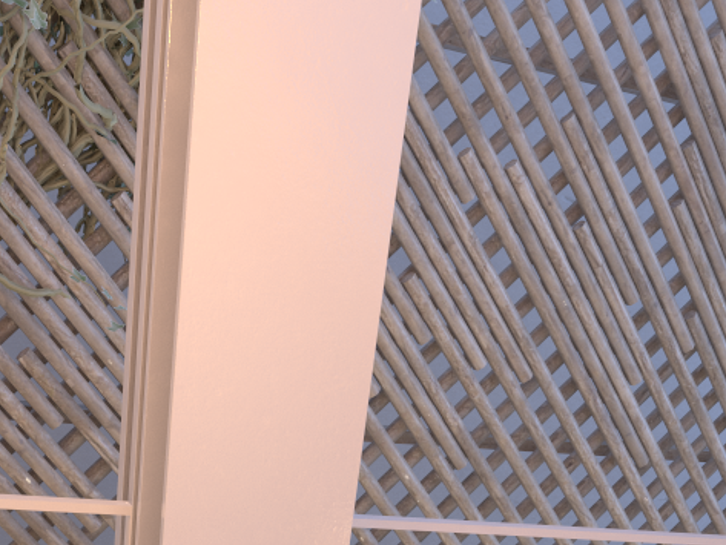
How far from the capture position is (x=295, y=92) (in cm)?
95

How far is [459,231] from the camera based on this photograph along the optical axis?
2875 millimetres

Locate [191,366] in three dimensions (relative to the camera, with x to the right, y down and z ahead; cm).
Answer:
(-12, 6, 94)

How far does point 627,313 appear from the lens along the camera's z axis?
310cm

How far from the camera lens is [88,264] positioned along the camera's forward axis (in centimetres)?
251

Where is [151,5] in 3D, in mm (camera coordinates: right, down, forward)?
(-151, -173, 1054)

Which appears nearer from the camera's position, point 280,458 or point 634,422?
point 280,458

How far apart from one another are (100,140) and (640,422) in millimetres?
1411

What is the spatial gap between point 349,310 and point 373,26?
176 mm

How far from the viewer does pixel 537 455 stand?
3.10 metres

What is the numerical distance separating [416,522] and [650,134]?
2170 millimetres

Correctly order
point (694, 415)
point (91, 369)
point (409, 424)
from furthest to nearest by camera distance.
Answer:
point (694, 415)
point (409, 424)
point (91, 369)

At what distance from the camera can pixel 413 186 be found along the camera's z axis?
2.82 metres

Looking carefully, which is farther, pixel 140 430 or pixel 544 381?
pixel 544 381

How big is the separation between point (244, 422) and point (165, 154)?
0.19m

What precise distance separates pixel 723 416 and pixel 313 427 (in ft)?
8.50

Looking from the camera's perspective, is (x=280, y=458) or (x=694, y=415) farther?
(x=694, y=415)

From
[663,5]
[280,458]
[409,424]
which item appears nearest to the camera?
[280,458]

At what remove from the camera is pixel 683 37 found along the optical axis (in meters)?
3.08

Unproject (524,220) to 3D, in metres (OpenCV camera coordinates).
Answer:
(0.34, -0.10, 2.94)

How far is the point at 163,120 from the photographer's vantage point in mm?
1006

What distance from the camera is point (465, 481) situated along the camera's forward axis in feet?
9.93

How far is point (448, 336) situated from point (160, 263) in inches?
75.2
